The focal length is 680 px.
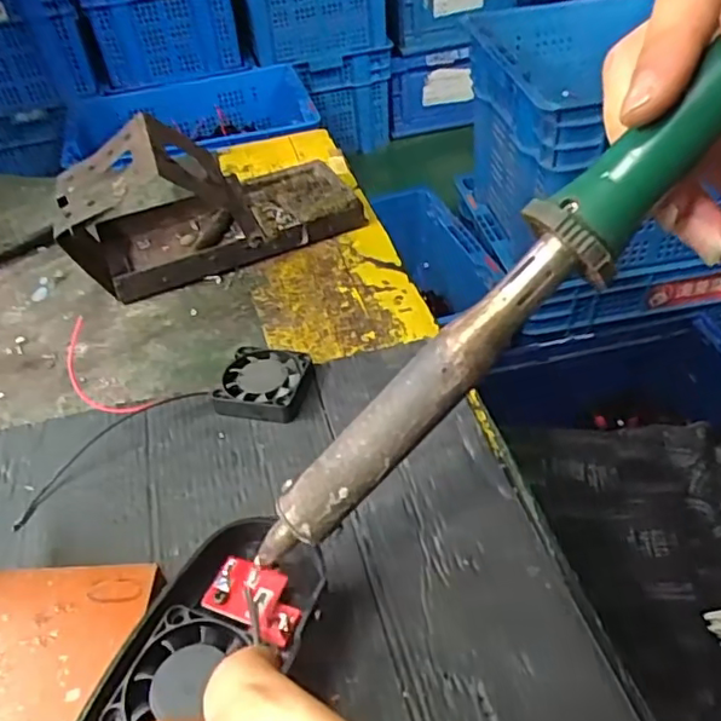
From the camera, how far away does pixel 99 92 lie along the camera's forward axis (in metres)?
1.726

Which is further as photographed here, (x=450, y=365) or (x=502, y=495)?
(x=502, y=495)

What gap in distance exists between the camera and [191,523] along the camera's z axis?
0.280 m

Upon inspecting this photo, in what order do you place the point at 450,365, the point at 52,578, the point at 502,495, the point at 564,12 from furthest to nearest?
the point at 564,12 > the point at 502,495 > the point at 52,578 > the point at 450,365

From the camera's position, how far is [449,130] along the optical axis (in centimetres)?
208.2

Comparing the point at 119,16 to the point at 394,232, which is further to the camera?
the point at 119,16

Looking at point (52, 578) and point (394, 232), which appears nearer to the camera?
point (52, 578)

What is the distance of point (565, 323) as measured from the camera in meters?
1.097

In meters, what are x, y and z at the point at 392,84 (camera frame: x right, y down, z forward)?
(0.092, -0.797, 1.952)

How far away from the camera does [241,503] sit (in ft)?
0.939

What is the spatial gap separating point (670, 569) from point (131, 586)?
315mm

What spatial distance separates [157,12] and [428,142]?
0.842 m

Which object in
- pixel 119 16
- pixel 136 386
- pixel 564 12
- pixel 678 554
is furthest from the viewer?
pixel 119 16

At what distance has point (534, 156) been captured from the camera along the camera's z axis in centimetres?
94.9

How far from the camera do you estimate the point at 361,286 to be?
396mm

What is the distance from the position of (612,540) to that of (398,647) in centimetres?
23.7

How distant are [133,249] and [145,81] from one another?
1517mm

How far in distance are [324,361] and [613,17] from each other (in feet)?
3.772

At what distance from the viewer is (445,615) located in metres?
0.243

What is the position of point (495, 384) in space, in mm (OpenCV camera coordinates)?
(214, 37, 1074)

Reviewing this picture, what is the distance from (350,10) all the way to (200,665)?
1859 mm

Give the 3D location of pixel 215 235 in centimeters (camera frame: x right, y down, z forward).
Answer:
(-9.3, -8.1, 43.7)

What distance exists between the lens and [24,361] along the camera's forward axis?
0.373 meters
